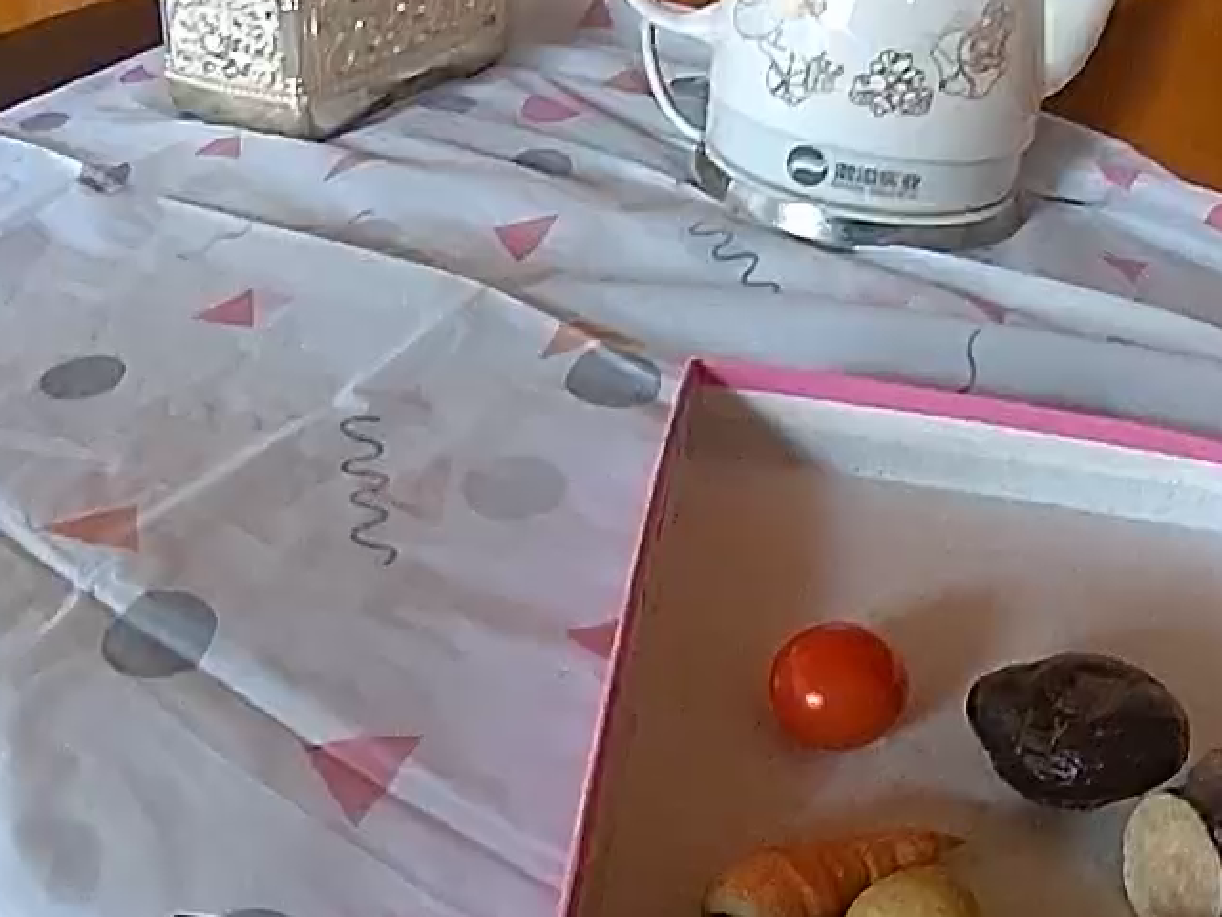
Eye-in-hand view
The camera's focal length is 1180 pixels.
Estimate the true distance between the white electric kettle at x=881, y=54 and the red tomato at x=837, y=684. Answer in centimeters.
Around 29.3 cm.

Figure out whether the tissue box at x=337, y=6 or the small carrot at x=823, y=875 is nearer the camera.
The small carrot.

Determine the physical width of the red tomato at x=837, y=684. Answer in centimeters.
Around 3.0 cm.

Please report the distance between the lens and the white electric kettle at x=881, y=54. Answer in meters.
Around 0.430 m.

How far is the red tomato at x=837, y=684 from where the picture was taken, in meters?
Around 0.251 m.

